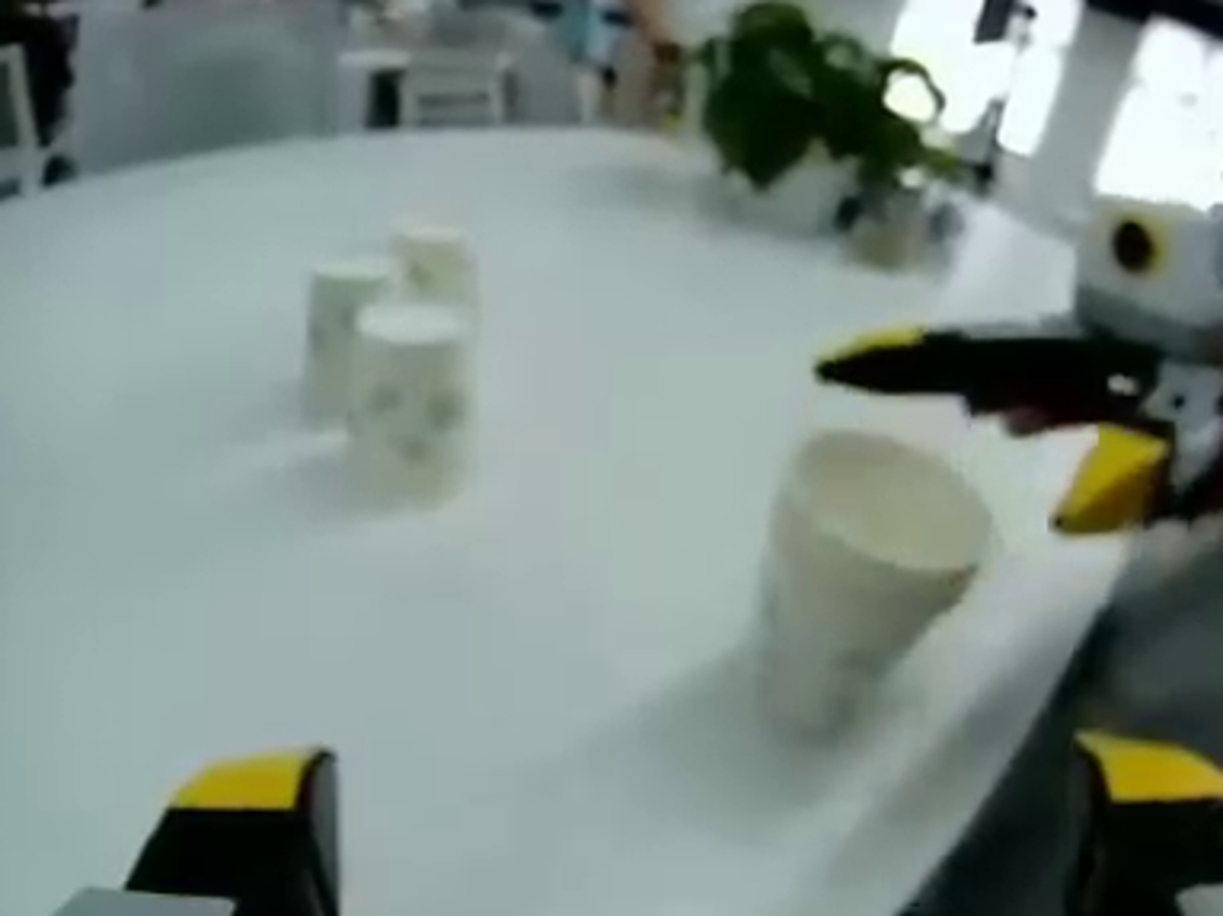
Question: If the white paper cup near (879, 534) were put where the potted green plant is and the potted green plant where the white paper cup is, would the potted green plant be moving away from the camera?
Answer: no

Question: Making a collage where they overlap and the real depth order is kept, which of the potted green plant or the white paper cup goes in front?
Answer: the white paper cup

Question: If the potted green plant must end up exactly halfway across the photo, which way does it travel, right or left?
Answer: left

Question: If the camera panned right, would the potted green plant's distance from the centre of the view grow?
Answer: no

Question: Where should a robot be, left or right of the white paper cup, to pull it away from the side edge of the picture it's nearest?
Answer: left

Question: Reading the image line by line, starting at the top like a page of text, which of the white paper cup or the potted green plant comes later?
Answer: the white paper cup

